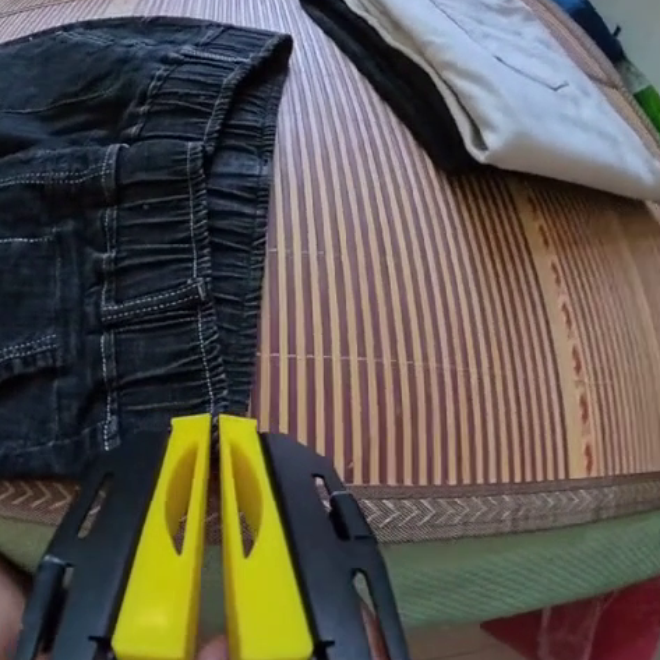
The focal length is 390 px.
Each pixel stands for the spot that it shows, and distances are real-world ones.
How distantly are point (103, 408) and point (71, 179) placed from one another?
183 mm

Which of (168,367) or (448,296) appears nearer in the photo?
(168,367)

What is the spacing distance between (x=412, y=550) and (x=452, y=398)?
0.109 metres

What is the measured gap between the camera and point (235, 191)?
0.936 feet

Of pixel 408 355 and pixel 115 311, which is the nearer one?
pixel 115 311

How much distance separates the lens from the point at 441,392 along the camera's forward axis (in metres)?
0.277

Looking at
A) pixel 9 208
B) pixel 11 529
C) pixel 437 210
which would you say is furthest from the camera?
pixel 437 210

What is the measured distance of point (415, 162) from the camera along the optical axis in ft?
1.211

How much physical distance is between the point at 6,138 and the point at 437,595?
1.780ft

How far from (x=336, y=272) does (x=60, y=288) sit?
199mm

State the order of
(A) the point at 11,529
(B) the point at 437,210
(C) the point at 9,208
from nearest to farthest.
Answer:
(A) the point at 11,529
(C) the point at 9,208
(B) the point at 437,210

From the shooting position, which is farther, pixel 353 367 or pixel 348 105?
pixel 348 105

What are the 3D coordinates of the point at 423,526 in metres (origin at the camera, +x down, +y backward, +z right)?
(0.127, -0.244, 0.069)

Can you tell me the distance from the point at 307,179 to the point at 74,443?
0.874 feet

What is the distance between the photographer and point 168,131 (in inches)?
11.20

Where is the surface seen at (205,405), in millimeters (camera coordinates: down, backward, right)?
(42, -212, -70)

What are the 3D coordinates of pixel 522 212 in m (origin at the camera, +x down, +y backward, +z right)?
(-0.123, -0.387, 0.199)

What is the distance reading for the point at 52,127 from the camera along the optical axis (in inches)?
11.26

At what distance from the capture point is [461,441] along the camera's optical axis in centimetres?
26.8

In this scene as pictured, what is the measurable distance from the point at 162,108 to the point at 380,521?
0.358m

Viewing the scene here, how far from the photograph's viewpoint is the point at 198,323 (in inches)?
9.11

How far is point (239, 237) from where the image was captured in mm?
271

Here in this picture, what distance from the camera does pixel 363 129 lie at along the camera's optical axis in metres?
0.369
